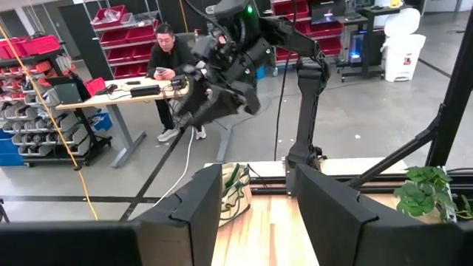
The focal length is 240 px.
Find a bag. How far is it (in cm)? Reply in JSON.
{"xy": [235, 173], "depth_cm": 75.1}
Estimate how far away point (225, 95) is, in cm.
38.6
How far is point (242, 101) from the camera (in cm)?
39.1
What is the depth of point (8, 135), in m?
2.787
